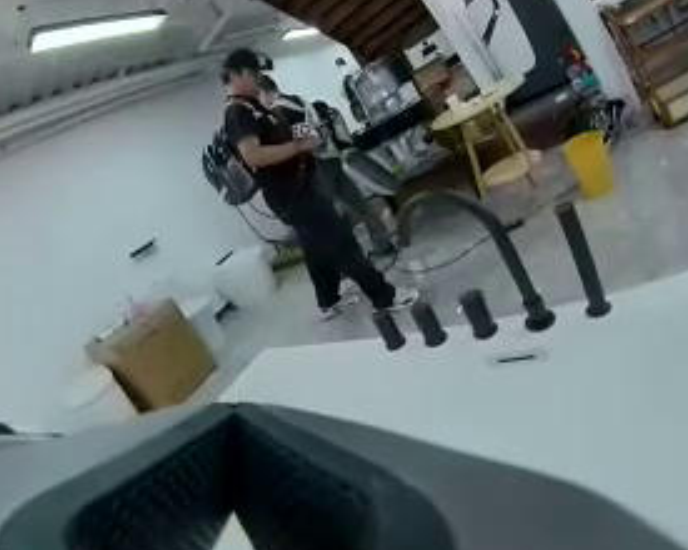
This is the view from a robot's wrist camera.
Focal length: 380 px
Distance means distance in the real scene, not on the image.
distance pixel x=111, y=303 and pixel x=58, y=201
0.98 m
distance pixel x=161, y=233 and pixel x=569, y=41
3.68 m
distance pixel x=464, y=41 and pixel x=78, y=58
3.10 m
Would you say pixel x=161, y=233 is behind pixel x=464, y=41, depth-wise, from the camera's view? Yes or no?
yes
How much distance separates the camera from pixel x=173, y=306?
2.36 m
